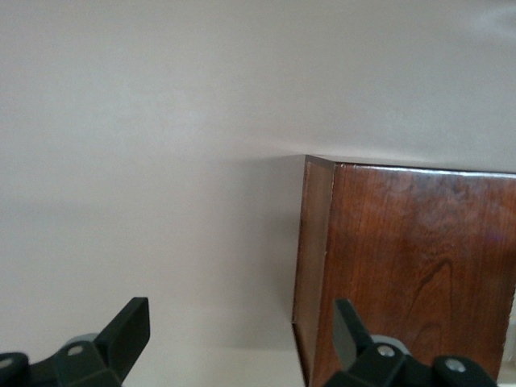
Projected onto the approach axis, the distance from the fingertips to the box at [410, 267] comes to 23.2 centimetres.
To be in line with the box at [410, 267], the fingertips should slide 20.3 centimetres right.
